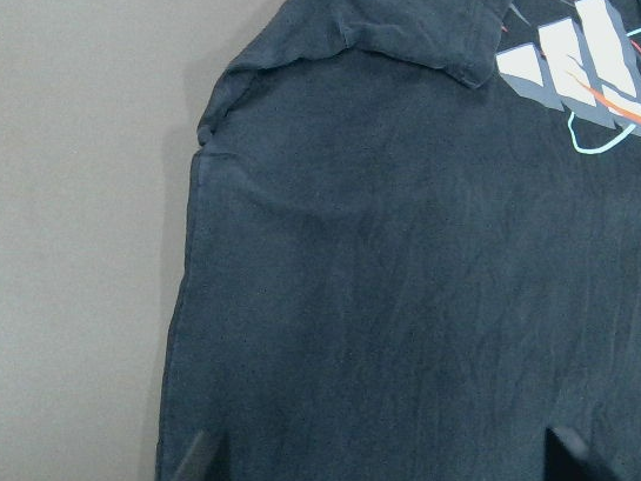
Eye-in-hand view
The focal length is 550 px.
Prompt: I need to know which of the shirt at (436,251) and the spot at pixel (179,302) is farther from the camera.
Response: The shirt at (436,251)

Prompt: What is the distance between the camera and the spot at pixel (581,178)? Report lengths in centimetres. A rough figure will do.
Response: 35 cm

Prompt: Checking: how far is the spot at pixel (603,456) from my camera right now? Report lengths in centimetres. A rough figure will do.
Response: 33 cm

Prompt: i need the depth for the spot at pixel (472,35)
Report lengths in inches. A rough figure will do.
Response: 13 in

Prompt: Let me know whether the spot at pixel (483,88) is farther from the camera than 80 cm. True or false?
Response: False

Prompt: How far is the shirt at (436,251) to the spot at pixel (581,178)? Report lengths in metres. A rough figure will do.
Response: 0.12 m

